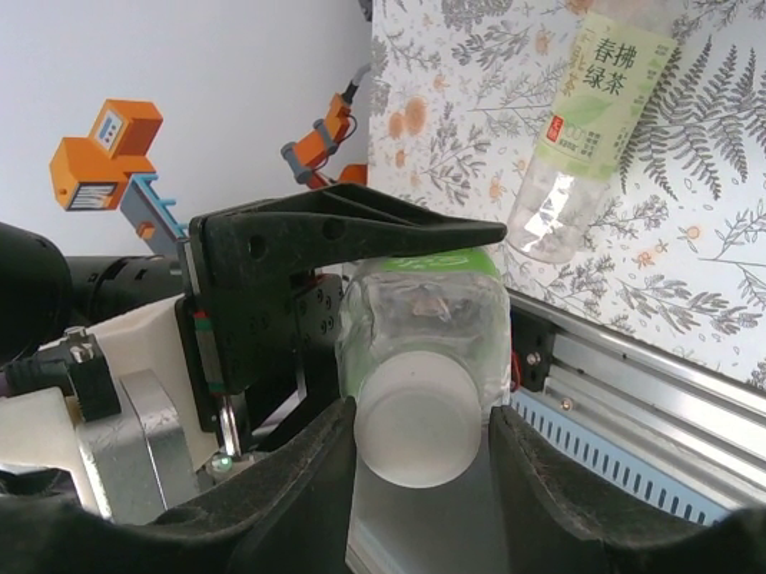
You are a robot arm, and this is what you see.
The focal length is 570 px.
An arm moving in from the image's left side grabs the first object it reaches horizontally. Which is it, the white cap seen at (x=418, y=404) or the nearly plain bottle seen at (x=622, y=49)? the white cap
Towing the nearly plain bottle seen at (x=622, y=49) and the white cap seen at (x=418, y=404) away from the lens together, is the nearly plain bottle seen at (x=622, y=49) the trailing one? no
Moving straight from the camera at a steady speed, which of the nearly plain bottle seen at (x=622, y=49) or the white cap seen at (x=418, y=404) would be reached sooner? the white cap
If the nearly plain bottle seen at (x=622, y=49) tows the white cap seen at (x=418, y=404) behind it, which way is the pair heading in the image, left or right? right
